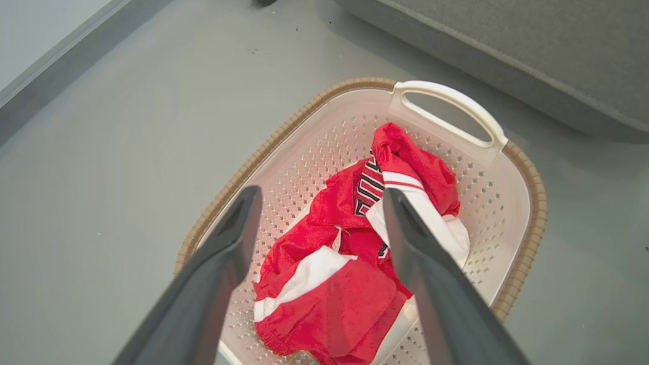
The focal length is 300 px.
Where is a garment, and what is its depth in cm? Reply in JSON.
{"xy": [333, 294], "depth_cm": 26.7}
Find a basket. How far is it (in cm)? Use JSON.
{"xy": [322, 140], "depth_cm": 34.6}
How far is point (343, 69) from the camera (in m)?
0.513
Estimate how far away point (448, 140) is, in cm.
30.7
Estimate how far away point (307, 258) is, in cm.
27.0
